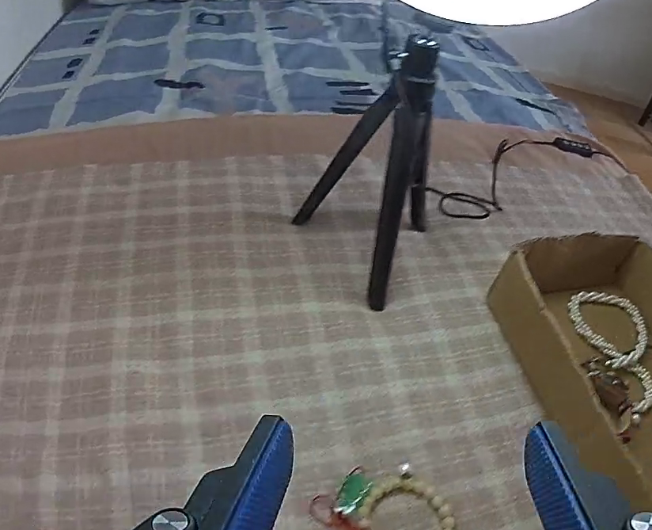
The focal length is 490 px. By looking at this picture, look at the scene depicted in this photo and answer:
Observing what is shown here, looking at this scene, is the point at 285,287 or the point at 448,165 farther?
the point at 448,165

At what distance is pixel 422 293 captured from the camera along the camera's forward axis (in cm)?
39.9

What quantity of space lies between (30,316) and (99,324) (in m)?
0.062

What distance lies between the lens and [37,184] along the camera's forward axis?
1.398 feet

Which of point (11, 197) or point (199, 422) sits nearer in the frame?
point (199, 422)

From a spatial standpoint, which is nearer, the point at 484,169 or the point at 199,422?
the point at 199,422

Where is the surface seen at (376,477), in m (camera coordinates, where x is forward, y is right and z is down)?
(0.280, 0.028, 0.130)

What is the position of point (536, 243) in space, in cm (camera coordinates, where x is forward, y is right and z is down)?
(36.2, 16.5, -1.9)

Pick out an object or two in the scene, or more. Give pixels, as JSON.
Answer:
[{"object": "cream beaded bracelet", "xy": [412, 520]}]

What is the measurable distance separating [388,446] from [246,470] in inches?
8.83

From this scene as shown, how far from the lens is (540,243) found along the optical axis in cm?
36.3

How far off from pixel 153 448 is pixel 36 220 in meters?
0.253

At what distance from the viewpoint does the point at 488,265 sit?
43.1cm

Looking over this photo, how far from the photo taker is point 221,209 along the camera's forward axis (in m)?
0.438

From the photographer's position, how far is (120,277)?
1.200ft

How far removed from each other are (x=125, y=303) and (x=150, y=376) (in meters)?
0.069

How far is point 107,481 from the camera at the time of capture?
0.253m

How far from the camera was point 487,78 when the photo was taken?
84.6 centimetres
